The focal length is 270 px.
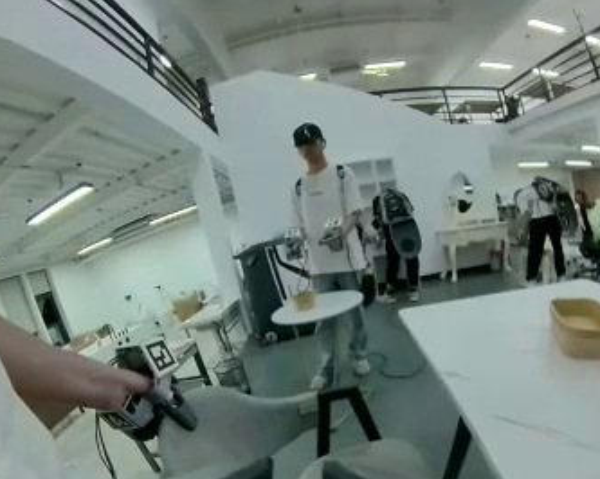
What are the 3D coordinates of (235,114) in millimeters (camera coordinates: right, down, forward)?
(-935, -1885, 4087)

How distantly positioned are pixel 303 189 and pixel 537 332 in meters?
1.494

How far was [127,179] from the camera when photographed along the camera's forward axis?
373.8 cm

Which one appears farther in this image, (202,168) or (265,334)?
(202,168)

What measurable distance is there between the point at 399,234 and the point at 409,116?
2.218 meters

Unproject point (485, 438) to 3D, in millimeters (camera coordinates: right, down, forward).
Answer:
(232, 223, 229)

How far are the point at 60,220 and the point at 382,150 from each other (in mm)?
5014

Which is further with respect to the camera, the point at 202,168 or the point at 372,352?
the point at 202,168

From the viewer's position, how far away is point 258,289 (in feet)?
9.029

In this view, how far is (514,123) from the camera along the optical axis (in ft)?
15.654

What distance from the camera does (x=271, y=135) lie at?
4.039 metres

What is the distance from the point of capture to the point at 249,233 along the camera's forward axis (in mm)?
3991

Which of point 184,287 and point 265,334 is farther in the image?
point 184,287

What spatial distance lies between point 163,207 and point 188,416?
17.320ft

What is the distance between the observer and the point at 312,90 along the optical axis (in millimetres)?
4061

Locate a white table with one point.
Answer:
[568,407]

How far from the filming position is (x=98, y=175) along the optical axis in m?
3.273

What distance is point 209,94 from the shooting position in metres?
4.127
